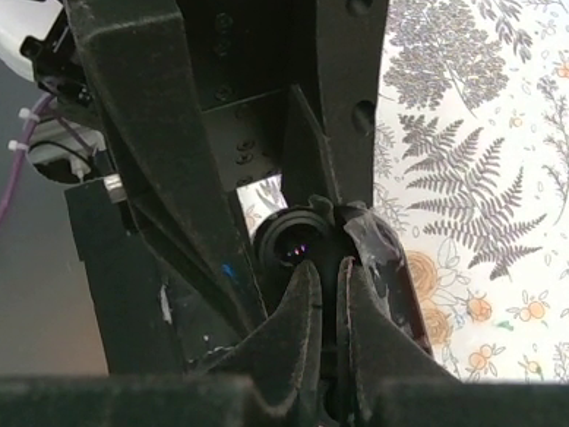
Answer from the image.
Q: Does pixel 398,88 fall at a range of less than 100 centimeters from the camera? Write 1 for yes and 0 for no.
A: 1
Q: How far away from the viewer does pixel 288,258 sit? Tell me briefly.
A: Maybe 16.1 centimeters.
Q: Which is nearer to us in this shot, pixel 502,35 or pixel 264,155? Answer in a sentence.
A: Pixel 264,155 is closer to the camera.
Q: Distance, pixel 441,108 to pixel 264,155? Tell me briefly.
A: Straight line: 31.5 centimeters.
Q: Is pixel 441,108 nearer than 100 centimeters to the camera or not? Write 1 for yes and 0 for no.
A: 1
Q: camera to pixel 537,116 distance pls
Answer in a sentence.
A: Its depth is about 46.5 centimeters.
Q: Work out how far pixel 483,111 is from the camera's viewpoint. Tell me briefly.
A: About 47.3 centimeters.
